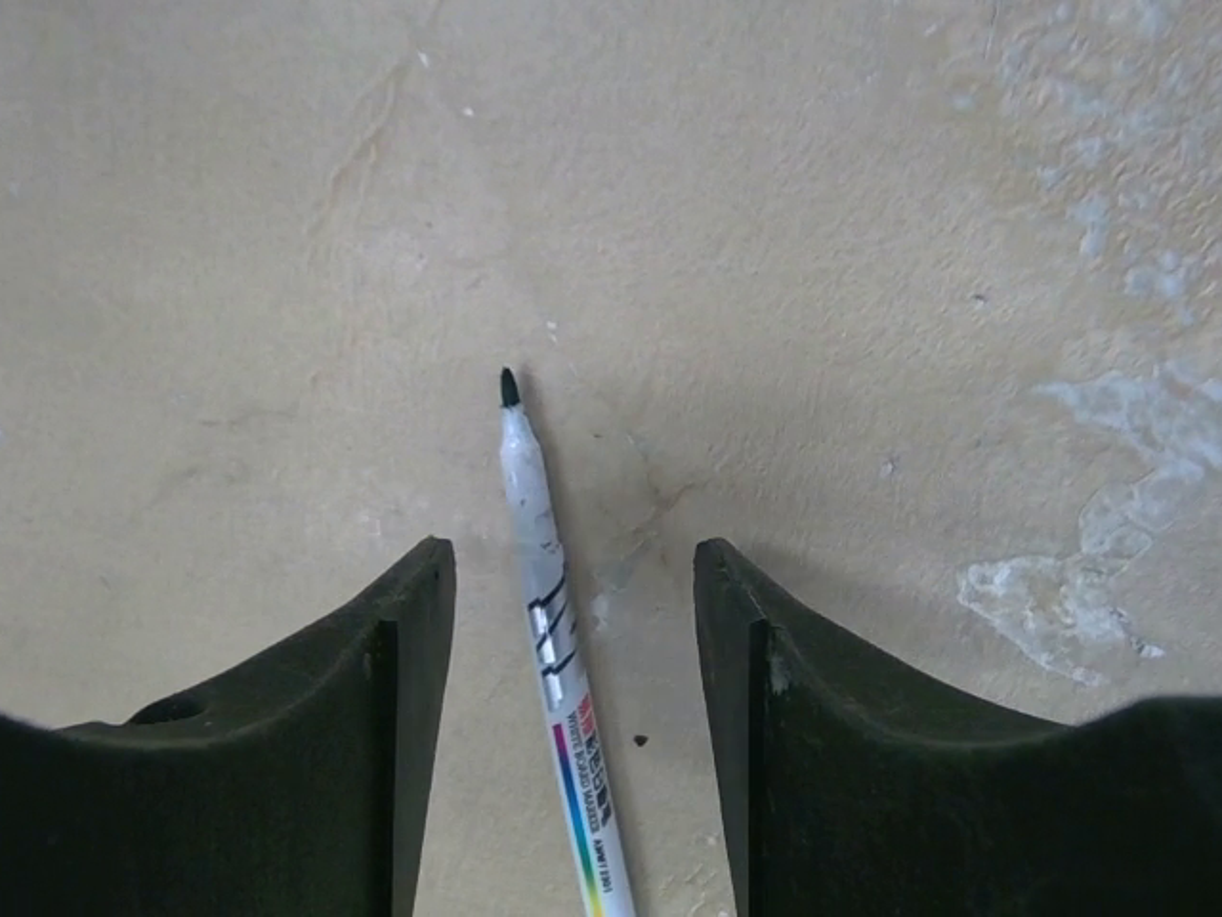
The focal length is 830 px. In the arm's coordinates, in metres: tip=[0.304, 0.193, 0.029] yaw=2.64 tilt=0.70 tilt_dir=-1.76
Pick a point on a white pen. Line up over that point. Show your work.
White pen: at (552, 621)
Going straight down, the gripper lands at: (595, 529)
Offset right in the picture ≈ -0.008 m
Offset up in the picture ≈ -0.018 m
Picture right, in the arm's axes = (cos(yaw), sin(yaw)) = (cos(2.64), sin(2.64)) = (-0.877, 0.481)
Picture up, in the arm's axes = (-sin(yaw), cos(yaw)) = (-0.481, -0.877)
Move = offset right × picture right + offset up × picture up = -0.008 × (-0.877, 0.481) + (-0.018) × (-0.481, -0.877) = (0.016, 0.012) m
Goal = tip + move = (0.304, 0.193) + (0.016, 0.012) = (0.320, 0.205) m
Length of the move = √(0.016² + 0.012²) = 0.02000 m
Lined up to begin with (within 0.02 m)? 0.02000 ≥ 0.02, so no
